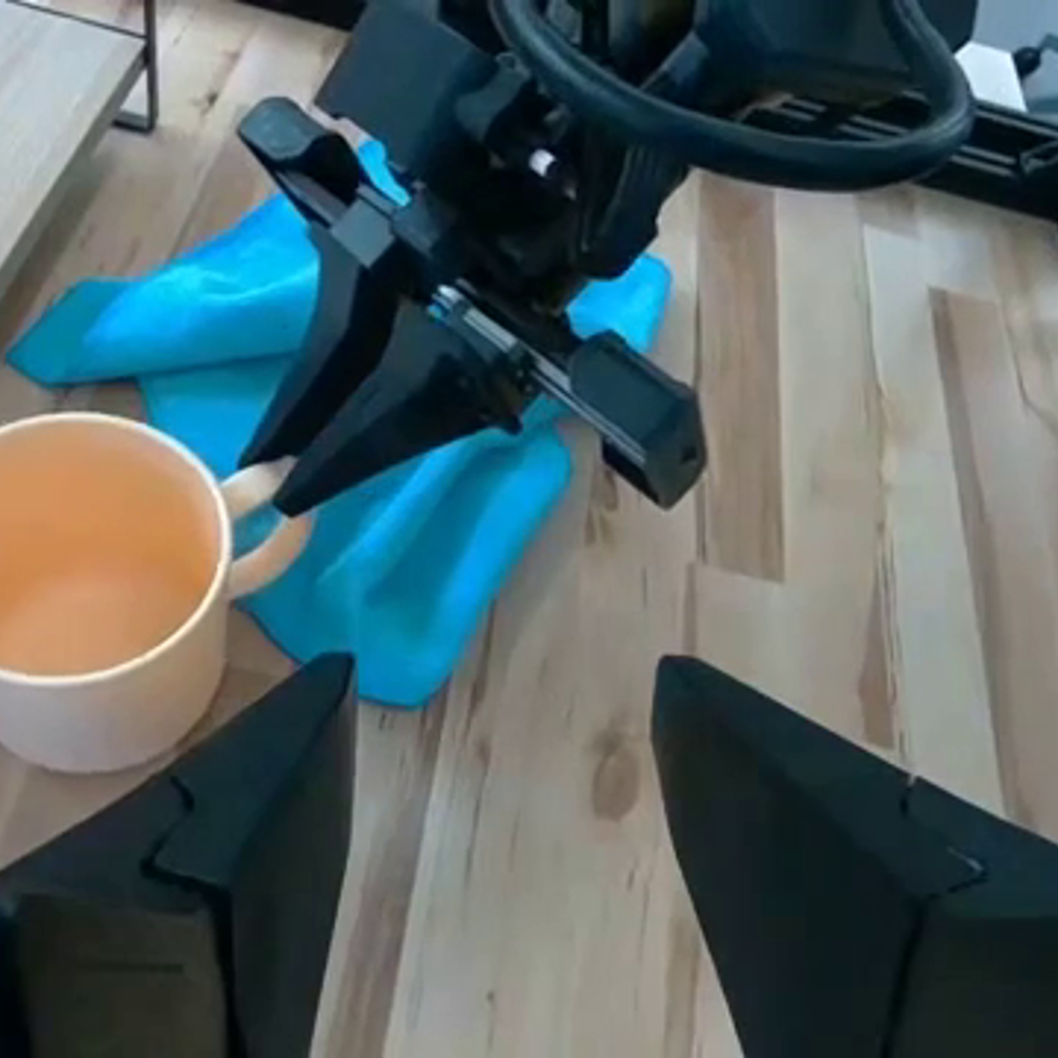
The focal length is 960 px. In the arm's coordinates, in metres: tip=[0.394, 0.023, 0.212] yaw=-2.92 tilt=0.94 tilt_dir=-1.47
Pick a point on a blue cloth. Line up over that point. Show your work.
Blue cloth: pixel (189, 327)
Going straight down, the gripper lands at: (357, 993)
Gap right in the image: about -0.083 m
Gap up in the image: about 0.248 m
Image right, in the arm's axes = (cos(yaw), sin(yaw)) = (cos(-2.92), sin(-2.92)) = (-0.976, -0.220)
Image up, in the arm's axes = (-sin(yaw), cos(yaw)) = (0.220, -0.976)
Move = gap right * image right + gap up * image up = -0.083 * (-0.976, -0.220) + 0.248 * (0.220, -0.976) = (0.136, -0.224) m
New position = tip + move = (0.394, 0.023) + (0.136, -0.224) = (0.530, -0.201) m
Distance to move = sqrt(0.136^2 + (-0.224)^2) = 0.262 m
Lined up already (within 0.02 m)? 0.262 >= 0.02, so no
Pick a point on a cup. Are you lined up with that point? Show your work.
Cup: pixel (72, 574)
Going straight down, the gripper lands at: (357, 993)
Gap right in the image: about -0.107 m
Gap up in the image: about 0.127 m
Image right, in the arm's axes = (cos(yaw), sin(yaw)) = (cos(-2.92), sin(-2.92)) = (-0.976, -0.220)
Image up, in the arm's axes = (-sin(yaw), cos(yaw)) = (0.220, -0.976)
Move = gap right * image right + gap up * image up = -0.107 * (-0.976, -0.220) + 0.127 * (0.220, -0.976) = (0.132, -0.100) m
New position = tip + move = (0.394, 0.023) + (0.132, -0.100) = (0.526, -0.077) m
Distance to move = sqrt(0.132^2 + (-0.100)^2) = 0.166 m
Lined up (within 0.02 m)? 0.166 >= 0.02, so no
